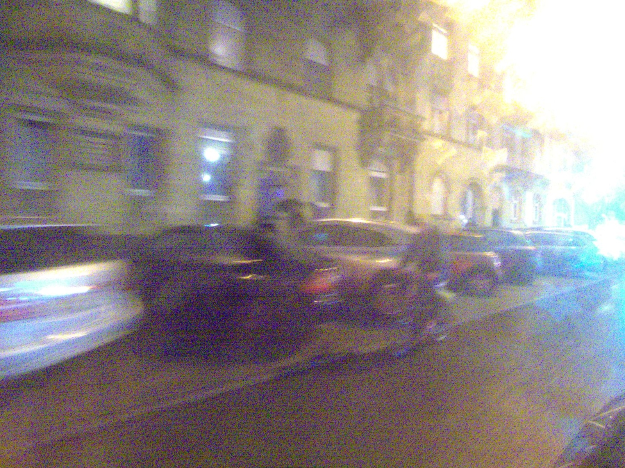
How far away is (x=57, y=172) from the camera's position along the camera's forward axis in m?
8.47

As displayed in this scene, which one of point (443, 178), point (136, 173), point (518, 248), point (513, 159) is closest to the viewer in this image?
point (136, 173)

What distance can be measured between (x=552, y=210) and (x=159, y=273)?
30851 millimetres

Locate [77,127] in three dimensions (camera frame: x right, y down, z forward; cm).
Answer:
(-535, -234, 851)

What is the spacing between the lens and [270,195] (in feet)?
45.9

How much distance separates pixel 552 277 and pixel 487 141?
1156 centimetres

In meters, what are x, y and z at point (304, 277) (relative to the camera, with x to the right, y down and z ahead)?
(-0.10, 0.51, 4.65)

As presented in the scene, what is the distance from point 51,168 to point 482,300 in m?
9.90

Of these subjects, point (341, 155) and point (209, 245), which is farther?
point (341, 155)

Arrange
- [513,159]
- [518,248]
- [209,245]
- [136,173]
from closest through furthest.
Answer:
[209,245], [136,173], [518,248], [513,159]

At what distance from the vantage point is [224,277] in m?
4.82

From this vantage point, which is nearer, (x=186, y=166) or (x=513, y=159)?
(x=186, y=166)

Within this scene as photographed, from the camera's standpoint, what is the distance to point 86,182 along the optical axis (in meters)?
8.65

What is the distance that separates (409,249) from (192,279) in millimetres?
2941

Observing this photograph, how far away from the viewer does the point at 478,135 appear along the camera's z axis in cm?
2197

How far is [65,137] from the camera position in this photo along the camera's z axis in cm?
839

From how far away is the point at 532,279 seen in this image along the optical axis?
35.9 ft

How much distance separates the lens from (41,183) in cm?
828

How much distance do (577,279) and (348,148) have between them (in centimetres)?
830

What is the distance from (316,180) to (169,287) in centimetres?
1002

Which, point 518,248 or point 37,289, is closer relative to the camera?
point 37,289

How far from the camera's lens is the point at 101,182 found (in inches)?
349

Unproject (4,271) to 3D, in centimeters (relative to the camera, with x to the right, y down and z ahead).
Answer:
(-224, 26, 269)
